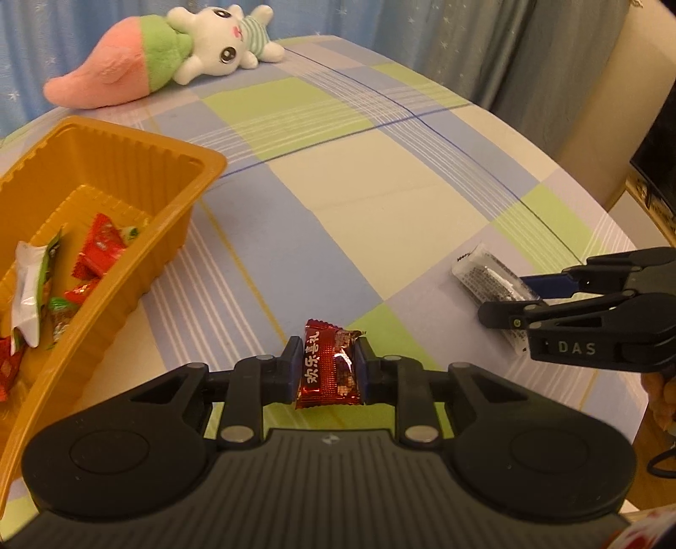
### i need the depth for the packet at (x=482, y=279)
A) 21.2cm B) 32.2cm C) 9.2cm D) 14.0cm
A

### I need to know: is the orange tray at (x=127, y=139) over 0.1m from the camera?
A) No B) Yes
B

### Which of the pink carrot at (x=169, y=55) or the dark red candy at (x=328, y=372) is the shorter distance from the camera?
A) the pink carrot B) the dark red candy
B

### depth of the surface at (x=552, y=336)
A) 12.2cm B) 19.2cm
A

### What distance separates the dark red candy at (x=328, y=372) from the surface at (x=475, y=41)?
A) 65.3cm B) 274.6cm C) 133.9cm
C

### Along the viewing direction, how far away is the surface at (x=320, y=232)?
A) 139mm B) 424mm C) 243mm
C

